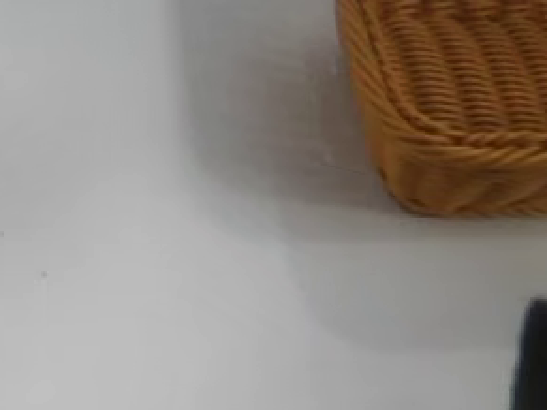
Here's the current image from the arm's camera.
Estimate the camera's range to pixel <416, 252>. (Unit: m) Approximately 0.46 m.
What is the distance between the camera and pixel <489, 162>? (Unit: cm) Approximately 38 cm.
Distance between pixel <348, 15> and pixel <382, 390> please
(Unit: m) Approximately 0.17 m.
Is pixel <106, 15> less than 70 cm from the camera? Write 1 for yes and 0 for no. 1
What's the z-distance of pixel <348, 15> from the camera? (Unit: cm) Approximately 44 cm.
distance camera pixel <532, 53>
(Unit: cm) Approximately 54 cm.
